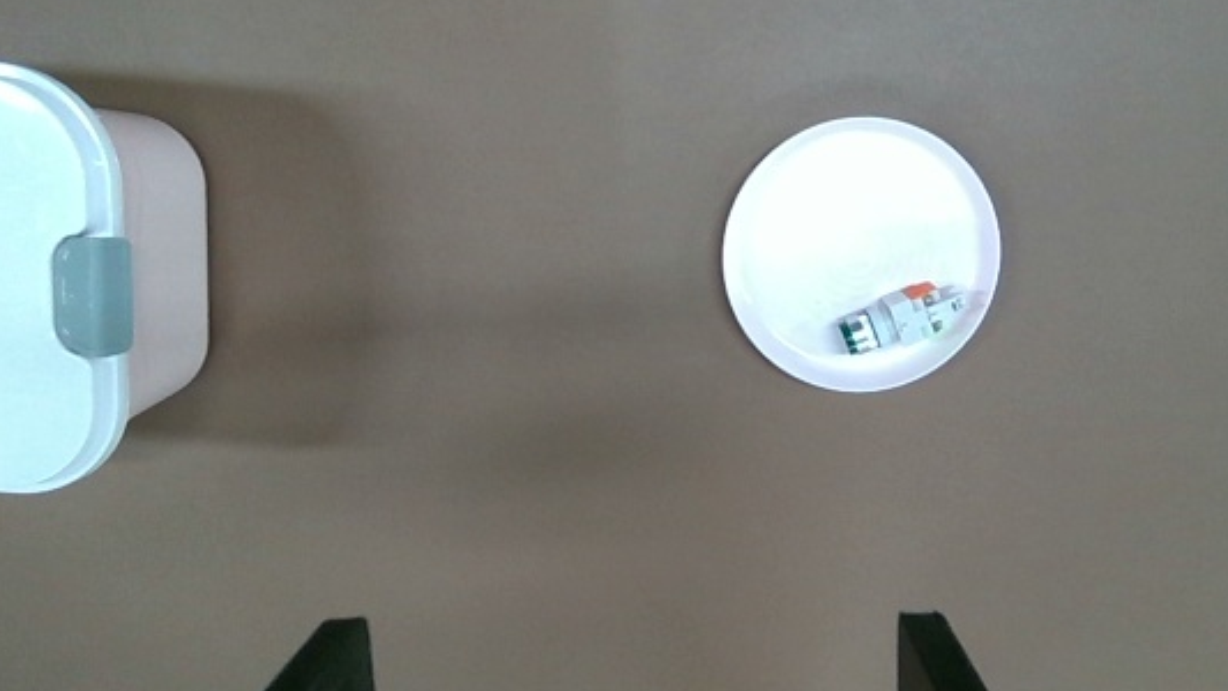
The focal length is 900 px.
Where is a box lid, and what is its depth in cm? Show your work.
Location: (40, 256)
Endpoints: (42, 77), (42, 489)
Size in pixels = 489 - 77 = 412 px
Actual size: about 22.8 cm
Depth = focal length * actual size / size in pixels = 900 * 22.8 / 412 = 49.8 cm
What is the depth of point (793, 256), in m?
0.607
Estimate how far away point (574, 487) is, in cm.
64.6
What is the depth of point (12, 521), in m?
0.667
